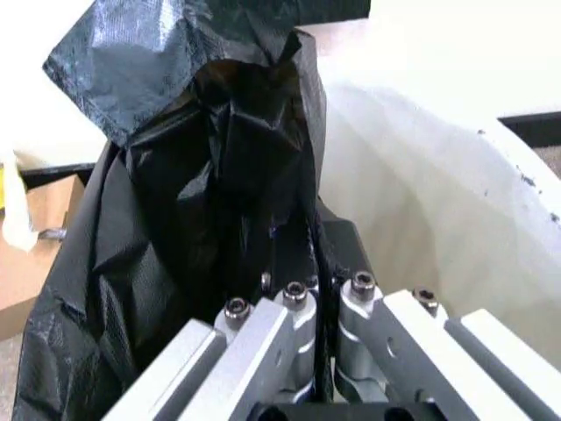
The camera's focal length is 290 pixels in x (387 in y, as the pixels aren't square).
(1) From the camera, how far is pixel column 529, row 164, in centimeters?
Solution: It's roughly 17.4 centimeters from the lens.
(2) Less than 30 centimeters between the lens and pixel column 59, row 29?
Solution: no
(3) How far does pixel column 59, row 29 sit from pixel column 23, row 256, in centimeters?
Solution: They're about 30.1 centimeters apart.
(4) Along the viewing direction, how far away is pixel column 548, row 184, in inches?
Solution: The depth is 6.5 inches.
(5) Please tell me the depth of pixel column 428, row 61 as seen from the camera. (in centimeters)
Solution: Approximately 41.5 centimeters.
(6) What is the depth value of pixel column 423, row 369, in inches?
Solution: 2.6 inches.
